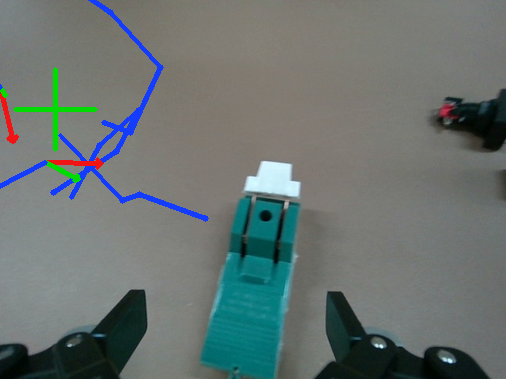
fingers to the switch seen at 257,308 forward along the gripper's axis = 1.9 centimetres.
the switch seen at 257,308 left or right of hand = Right.
